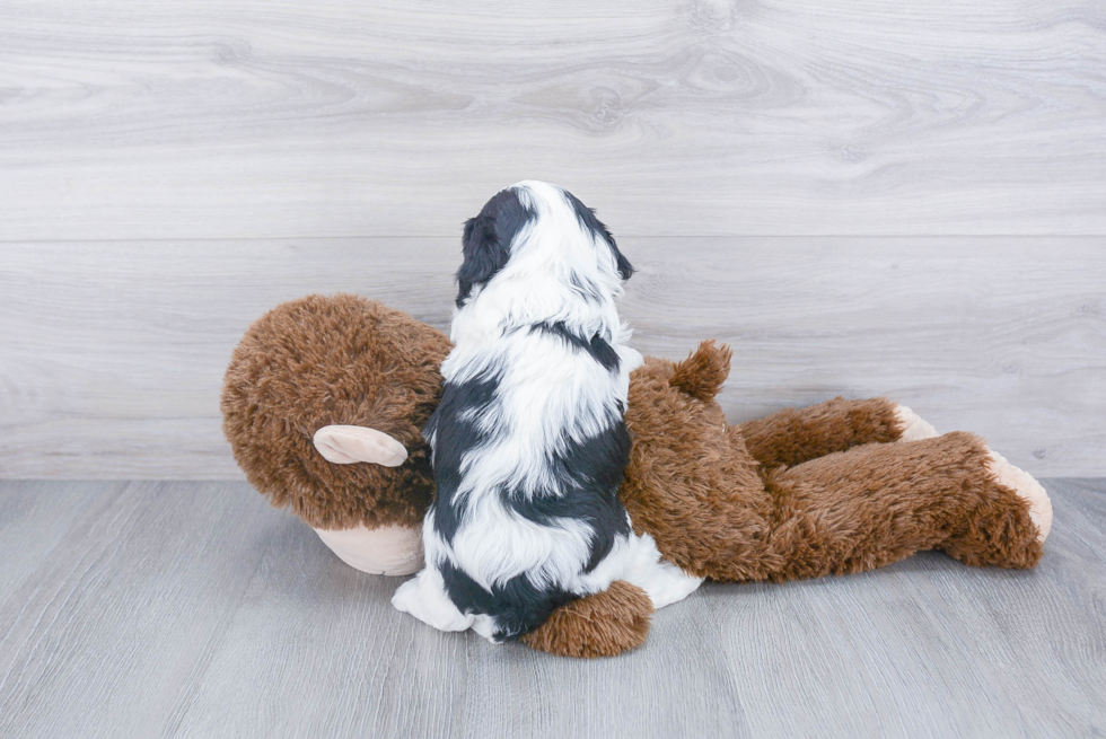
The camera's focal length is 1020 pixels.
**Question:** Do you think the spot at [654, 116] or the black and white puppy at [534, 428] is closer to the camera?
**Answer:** The black and white puppy at [534, 428]

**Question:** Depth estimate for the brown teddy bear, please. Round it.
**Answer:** About 72cm

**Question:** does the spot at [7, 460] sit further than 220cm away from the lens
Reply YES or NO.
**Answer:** NO

